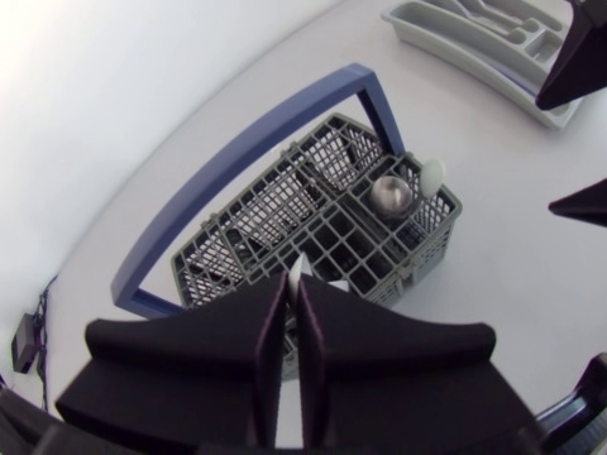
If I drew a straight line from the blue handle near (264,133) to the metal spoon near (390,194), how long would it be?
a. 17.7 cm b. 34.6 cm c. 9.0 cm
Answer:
c. 9.0 cm
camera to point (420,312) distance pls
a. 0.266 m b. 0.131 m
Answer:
a. 0.266 m
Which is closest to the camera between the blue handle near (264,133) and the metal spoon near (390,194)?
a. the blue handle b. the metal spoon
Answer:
a. the blue handle
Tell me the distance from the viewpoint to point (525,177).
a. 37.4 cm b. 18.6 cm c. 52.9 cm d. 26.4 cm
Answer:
d. 26.4 cm
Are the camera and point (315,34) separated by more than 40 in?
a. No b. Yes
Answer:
a. No
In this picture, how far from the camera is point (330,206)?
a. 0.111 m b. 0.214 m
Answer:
b. 0.214 m
